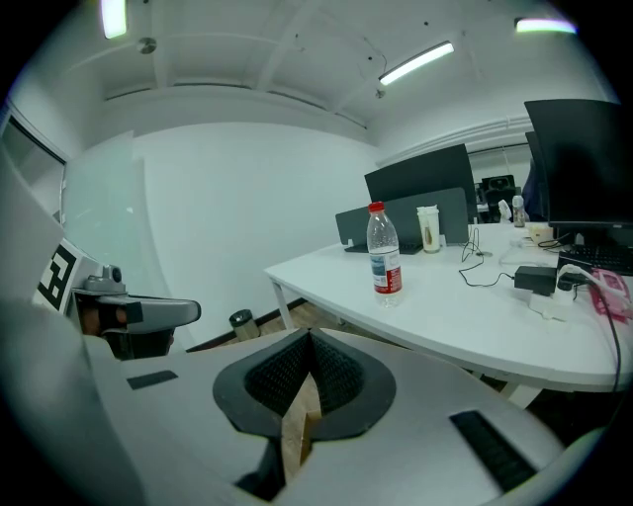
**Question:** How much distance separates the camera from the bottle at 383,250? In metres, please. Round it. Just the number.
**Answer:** 0.3

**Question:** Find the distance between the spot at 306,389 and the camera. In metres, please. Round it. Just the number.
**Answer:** 0.8

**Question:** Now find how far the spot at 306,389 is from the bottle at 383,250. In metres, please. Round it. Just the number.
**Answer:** 1.0

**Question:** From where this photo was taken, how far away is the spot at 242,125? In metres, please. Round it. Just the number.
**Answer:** 1.4

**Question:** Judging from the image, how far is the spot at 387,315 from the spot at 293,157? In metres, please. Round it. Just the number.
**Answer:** 2.1

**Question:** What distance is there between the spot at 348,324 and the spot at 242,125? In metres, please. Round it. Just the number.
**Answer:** 2.6

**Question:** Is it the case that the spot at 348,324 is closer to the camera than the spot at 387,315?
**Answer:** No.

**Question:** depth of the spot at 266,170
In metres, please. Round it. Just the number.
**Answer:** 1.6

